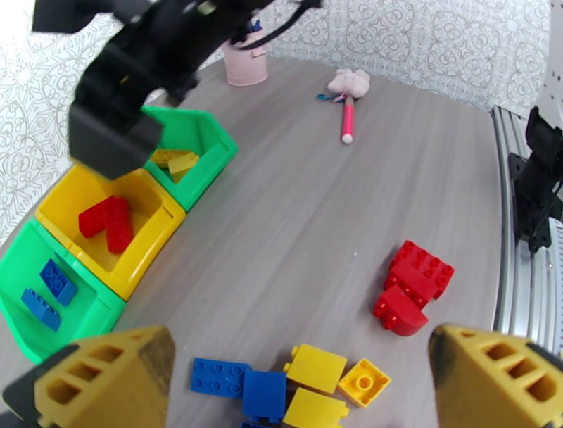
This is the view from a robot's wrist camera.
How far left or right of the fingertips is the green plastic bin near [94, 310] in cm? left: 19
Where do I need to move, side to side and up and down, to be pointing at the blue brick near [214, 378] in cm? left: 7; down: 13
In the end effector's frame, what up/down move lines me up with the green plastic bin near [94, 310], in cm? down: 10
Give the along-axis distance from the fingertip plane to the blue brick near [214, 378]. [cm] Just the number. 6
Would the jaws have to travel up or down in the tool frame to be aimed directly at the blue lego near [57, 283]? down
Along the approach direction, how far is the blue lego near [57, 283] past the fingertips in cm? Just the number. 12
